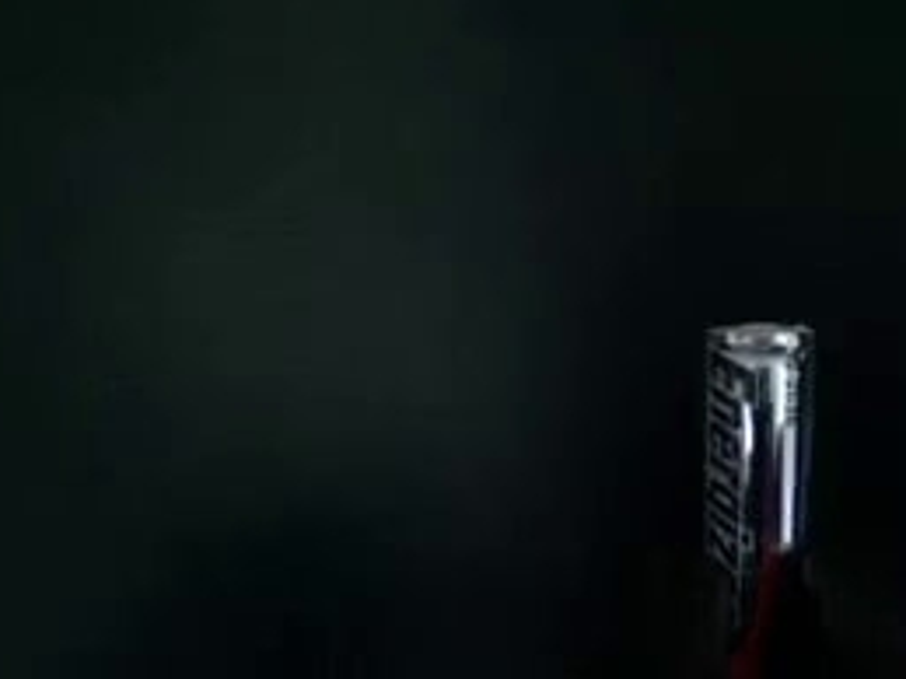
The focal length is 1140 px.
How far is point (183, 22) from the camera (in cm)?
11.3
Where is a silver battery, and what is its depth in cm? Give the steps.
Location: (753, 351)
Opposite edges: (760, 323), (760, 593)
Span in the image = 593 - 323 = 270 px
Actual span: about 2.4 cm
Distance from the camera = focal length * actual span / span in the image = 1140 * 2.4 / 270 = 10.1 cm
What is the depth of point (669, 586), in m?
0.094
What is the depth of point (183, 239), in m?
0.114
